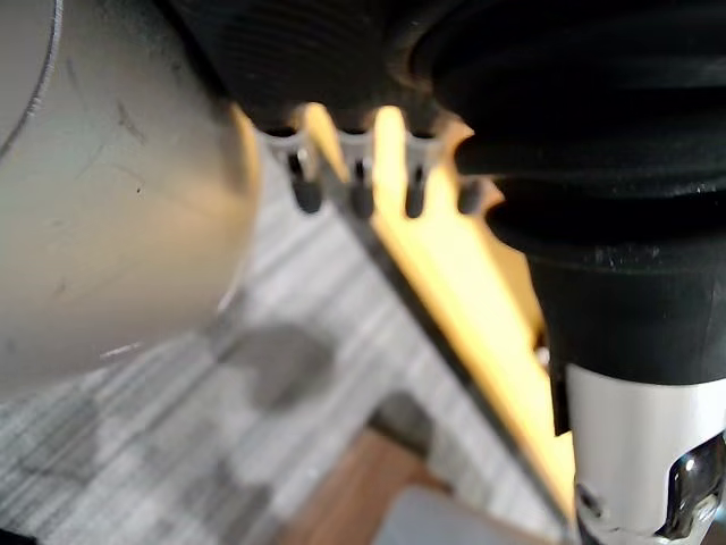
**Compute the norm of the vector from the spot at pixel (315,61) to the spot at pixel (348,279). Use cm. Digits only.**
64.8

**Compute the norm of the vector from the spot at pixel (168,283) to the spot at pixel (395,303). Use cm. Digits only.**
71.3

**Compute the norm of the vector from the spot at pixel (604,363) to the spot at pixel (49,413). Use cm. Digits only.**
61.0

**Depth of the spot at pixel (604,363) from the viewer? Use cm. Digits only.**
7.0

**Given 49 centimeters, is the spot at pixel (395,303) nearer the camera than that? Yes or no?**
No.

